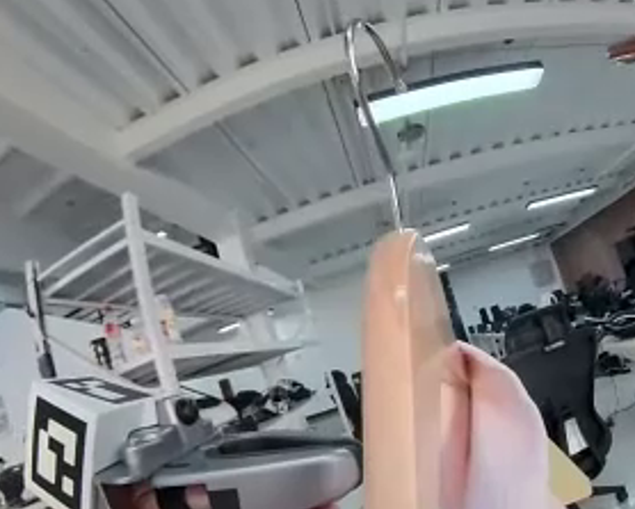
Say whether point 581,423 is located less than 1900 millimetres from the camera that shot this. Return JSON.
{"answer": true}

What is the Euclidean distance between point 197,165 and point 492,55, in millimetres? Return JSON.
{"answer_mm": 2292}

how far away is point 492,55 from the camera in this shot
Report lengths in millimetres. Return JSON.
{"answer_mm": 2255}

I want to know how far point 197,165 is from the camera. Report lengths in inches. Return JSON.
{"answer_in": 109.2}

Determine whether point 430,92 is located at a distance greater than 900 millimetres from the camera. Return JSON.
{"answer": true}

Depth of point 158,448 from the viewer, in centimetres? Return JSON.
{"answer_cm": 16.0}

